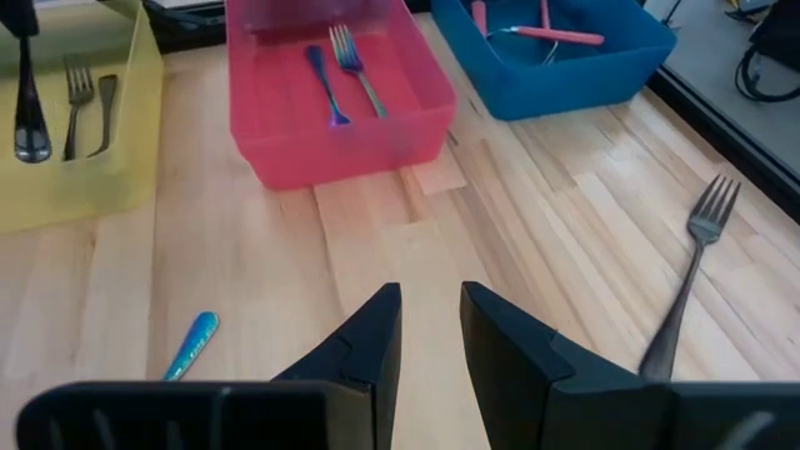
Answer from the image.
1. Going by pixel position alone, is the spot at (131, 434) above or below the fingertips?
Below.
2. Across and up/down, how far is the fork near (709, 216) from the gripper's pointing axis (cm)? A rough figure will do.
Right: 26 centimeters; down: 6 centimeters.
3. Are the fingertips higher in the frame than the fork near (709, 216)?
No.
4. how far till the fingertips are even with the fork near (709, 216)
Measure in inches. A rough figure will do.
Approx. 9 inches.
